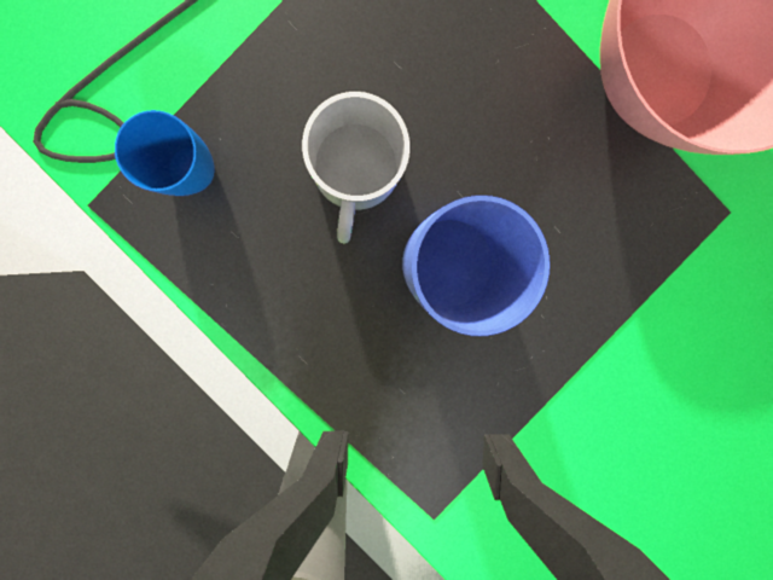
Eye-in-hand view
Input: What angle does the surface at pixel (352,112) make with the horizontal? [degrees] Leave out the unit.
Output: 90
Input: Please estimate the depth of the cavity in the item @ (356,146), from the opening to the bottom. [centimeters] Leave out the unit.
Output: 7.0
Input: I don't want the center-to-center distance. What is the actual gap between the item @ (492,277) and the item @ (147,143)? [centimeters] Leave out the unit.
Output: 16.1
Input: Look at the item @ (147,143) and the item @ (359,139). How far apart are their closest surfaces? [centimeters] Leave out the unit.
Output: 7.3
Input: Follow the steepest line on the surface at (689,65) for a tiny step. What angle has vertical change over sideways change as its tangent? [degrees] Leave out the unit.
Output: 0
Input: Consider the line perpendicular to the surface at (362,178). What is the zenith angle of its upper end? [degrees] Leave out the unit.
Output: 0
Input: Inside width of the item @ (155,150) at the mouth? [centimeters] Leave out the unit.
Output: 5.2
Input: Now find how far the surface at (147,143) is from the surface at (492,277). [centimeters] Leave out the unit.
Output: 29.6
